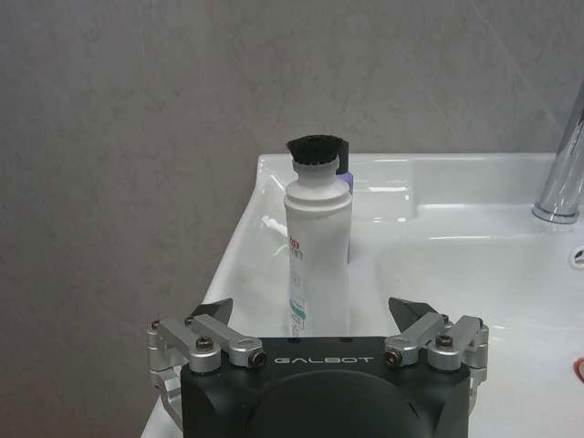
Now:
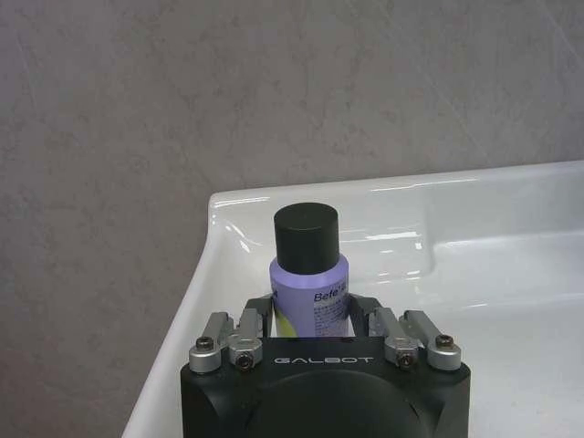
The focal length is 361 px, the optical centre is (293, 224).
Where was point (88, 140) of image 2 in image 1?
[176, 108]
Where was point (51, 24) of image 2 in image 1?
[167, 26]
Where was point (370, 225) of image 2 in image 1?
[373, 185]
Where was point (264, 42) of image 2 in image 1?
[310, 50]
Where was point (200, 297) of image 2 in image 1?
[257, 210]
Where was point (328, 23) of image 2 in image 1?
[354, 41]
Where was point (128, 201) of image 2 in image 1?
[196, 156]
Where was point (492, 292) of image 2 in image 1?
[454, 232]
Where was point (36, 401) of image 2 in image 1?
[91, 322]
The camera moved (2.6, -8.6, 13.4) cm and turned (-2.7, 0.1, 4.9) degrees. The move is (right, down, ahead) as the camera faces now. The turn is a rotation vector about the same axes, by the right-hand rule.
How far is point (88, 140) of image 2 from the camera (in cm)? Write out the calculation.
In image 1: (176, 108)
Lens distortion: small
Without the rotation = (176, 108) rotated by (2.7, -0.1, -4.9) degrees = (163, 100)
Disparity in x = 163 − 88 = 75 px
Pixels from centre = 163 − 293 = -130 px
Depth = (focal length × move right − pixels from centre × move ahead) / disparity = (361 × 2.6 − (-130) × 13.4) / 75 = (938.6 − (-1742)) / 75 = 2680.6 / 75 = 35.7 cm
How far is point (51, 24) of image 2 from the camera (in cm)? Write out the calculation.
In image 1: (167, 26)
Lens distortion: small
Without the rotation = (167, 26) rotated by (2.7, -0.1, -4.9) degrees = (145, 15)
Disparity in x = 145 − 51 = 94 px
Pixels from centre = 145 − 293 = -148 px
Depth = (focal length × move right − pixels from centre × move ahead) / disparity = (361 × 2.6 − (-148) × 13.4) / 94 = (938.6 − (-1983.2)) / 94 = 2921.8 / 94 = 31.1 cm
